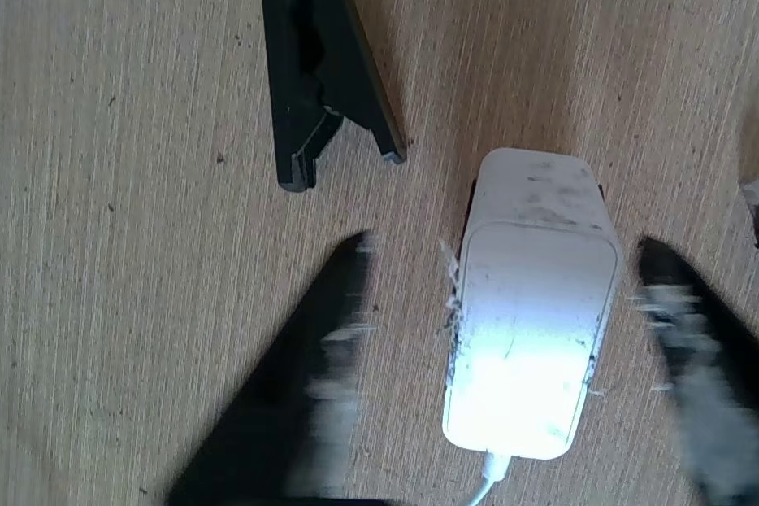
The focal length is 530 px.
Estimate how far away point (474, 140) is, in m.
0.14
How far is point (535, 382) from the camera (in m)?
0.10
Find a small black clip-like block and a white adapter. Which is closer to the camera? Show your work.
Small black clip-like block: at (321, 78), depth ≈ 12.6 cm
White adapter: at (537, 298), depth ≈ 9.0 cm
Depths: 9.0 < 12.6
Answer: white adapter
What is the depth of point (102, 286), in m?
0.16
